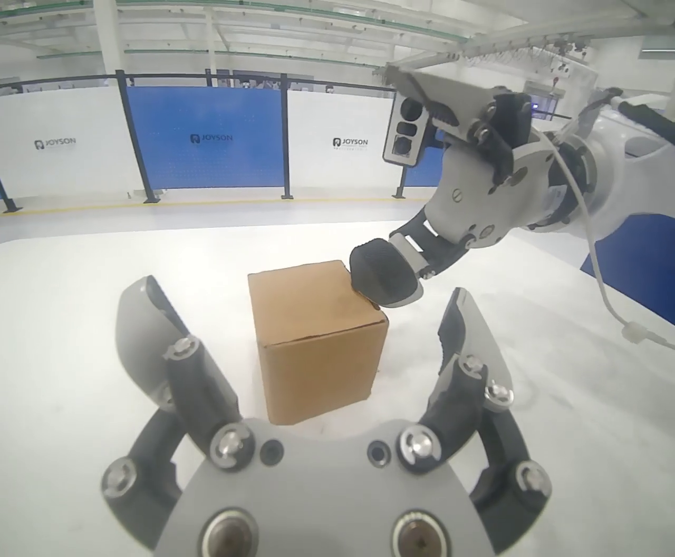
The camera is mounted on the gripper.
[request] How much distance separates the camera from point (471, 274)? I need it in m. Round it.
[reply] 0.38 meters
[request] Depth comparison between point (59, 350) and point (292, 141): which is farther?
[reply] point (292, 141)
[request] Give me the range from the camera to point (352, 202). I need it in m. Round it.
[reply] 3.09 meters
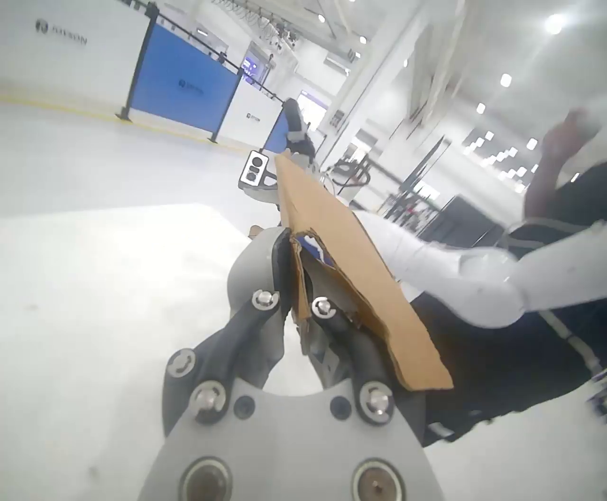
[request] How much distance separates the camera from point (71, 469)? I need it in m. Round it.
[reply] 0.18 meters
[request] Depth comparison between point (82, 162) and point (105, 136): which is farther?
[reply] point (105, 136)
[request] Give me the range from the camera to point (462, 93). I need it in m. Round it.
[reply] 5.56 meters
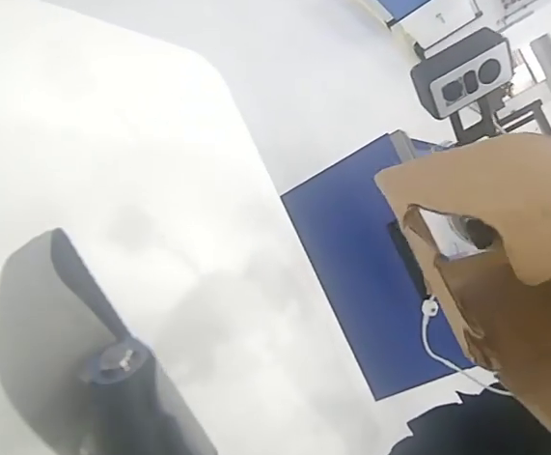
[request] How much distance separates the camera from point (255, 445)? I need it in m. Round it.
[reply] 0.45 meters
[request] Depth comparison between point (58, 290) and point (353, 6): which is farther?
[reply] point (353, 6)
[request] Give me the range from the camera to point (122, 200). I need it in m. Round it.
[reply] 0.47 meters
